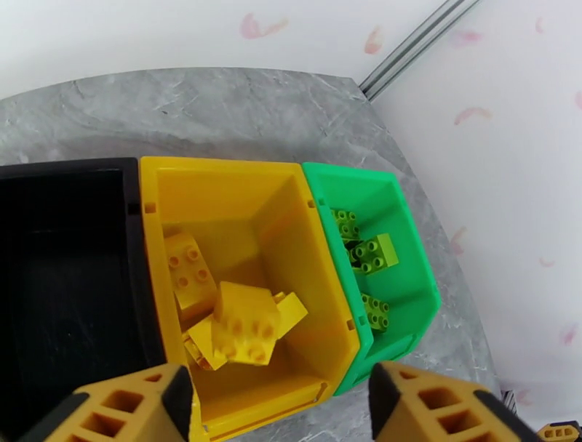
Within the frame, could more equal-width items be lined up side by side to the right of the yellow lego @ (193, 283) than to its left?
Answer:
Yes.
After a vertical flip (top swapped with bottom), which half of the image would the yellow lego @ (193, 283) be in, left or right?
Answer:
Left.
